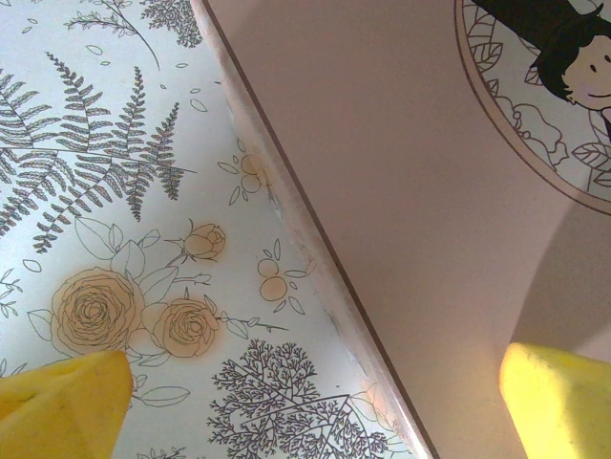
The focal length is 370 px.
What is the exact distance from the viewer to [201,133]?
0.603ft

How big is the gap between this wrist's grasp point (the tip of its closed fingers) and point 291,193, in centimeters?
4.5

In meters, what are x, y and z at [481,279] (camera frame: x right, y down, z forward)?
(0.044, 0.013, 0.095)

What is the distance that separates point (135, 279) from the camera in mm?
170

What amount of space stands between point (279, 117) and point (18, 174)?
0.148 meters

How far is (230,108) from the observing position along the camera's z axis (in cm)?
18.1

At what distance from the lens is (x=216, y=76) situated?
0.621 feet

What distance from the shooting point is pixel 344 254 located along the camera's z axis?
96 mm

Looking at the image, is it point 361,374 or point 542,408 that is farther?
point 361,374

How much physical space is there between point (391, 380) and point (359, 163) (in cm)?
5.6

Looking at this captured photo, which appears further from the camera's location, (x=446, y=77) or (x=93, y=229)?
(x=93, y=229)

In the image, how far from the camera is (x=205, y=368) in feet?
0.547

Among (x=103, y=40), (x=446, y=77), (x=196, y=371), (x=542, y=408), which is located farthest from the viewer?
(x=103, y=40)

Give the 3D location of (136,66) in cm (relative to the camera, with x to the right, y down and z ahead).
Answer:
(-8.7, -8.3, 18.7)

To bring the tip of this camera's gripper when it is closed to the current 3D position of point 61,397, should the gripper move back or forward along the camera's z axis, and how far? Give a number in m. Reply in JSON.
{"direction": "back", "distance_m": 0.023}

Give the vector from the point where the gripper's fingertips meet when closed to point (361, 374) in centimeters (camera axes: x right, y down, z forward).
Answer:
(2.2, 3.2, 7.7)

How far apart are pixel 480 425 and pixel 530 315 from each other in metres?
0.030

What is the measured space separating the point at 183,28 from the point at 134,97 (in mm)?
45

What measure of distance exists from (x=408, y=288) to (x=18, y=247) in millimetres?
174

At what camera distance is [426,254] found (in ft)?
0.316

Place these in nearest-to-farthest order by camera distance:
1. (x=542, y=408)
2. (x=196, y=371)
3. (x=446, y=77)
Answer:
(x=542, y=408) → (x=446, y=77) → (x=196, y=371)

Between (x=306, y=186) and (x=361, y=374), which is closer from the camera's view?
(x=306, y=186)

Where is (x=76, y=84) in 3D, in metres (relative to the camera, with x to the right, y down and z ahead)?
(-0.115, -0.072, 0.183)

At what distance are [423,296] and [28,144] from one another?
0.628ft

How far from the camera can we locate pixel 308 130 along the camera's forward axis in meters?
0.100

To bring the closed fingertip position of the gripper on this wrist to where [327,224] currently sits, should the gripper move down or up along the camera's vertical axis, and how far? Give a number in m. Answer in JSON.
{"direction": "up", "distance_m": 0.036}

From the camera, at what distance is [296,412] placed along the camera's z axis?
0.167 metres
